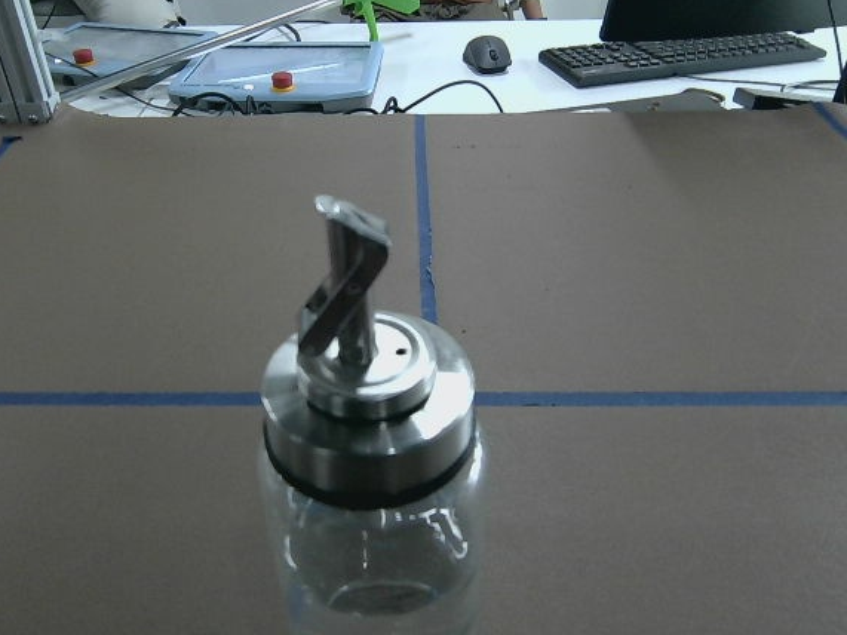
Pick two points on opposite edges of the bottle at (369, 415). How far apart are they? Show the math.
True span: about 4.8 cm
Edges: (266, 415), (473, 415)
Span in the image = 473 - 266 = 207 px
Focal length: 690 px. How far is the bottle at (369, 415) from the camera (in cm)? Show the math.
Depth = focal length * true span / span in the image = 690 * 4.8 / 207 = 16.0 cm
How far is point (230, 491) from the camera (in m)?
0.336
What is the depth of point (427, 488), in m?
0.153
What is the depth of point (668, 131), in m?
0.664
